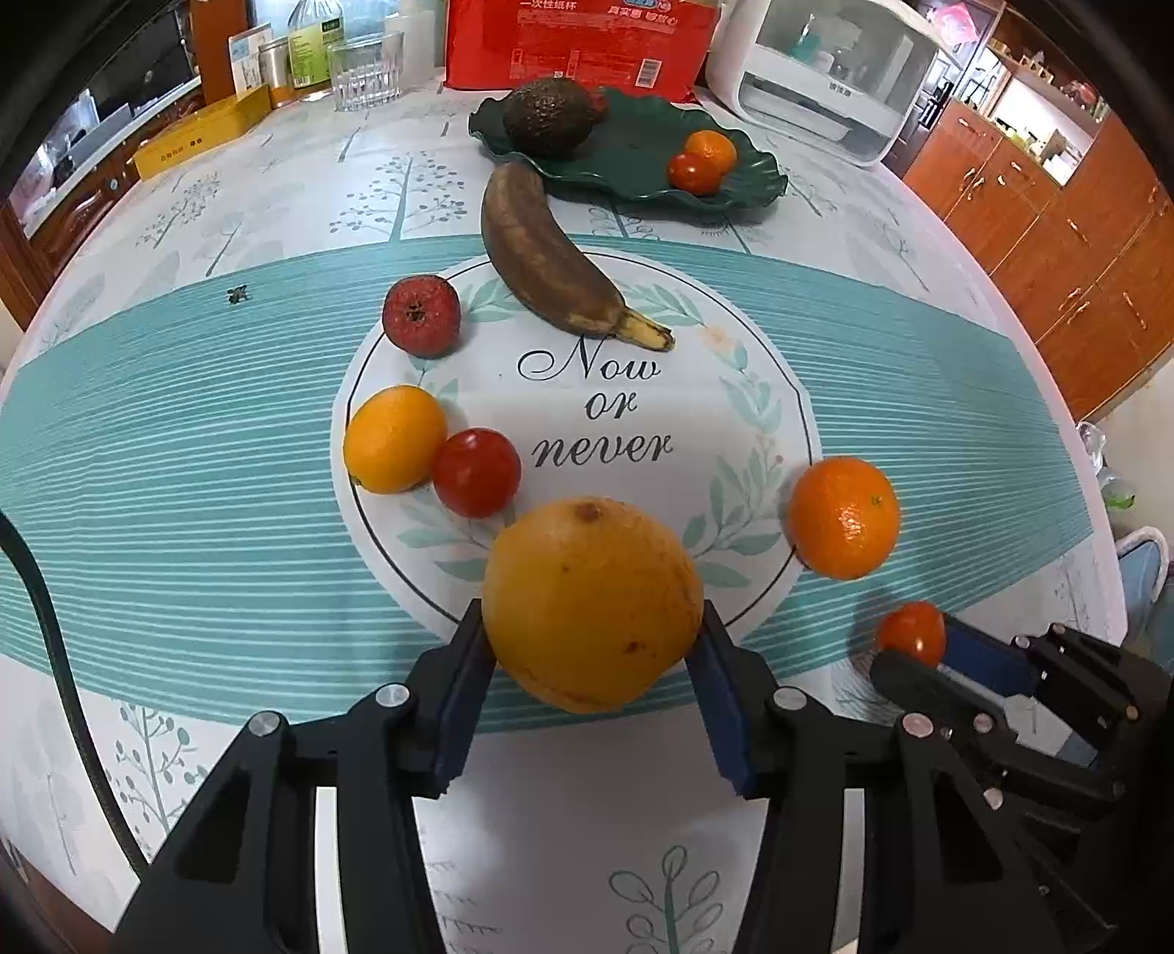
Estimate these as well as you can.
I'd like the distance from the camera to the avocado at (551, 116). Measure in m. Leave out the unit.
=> 0.207
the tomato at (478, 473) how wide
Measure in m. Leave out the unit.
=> 0.027
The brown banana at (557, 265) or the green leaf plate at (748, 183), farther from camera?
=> green leaf plate
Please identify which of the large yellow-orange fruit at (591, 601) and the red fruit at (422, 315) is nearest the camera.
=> large yellow-orange fruit
